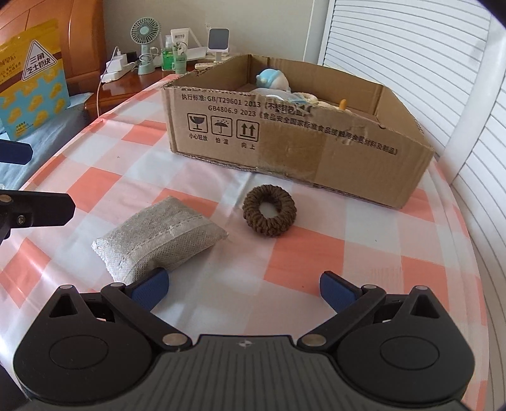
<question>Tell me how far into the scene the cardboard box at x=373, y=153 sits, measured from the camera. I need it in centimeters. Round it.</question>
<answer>17</answer>
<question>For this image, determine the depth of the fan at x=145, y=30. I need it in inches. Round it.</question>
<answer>21</answer>
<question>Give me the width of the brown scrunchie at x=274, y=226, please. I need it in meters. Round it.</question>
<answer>0.04</answer>
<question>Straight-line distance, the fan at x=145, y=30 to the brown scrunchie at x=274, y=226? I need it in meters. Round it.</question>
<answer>0.80</answer>
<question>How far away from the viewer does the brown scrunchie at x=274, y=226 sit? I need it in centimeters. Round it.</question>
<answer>17</answer>
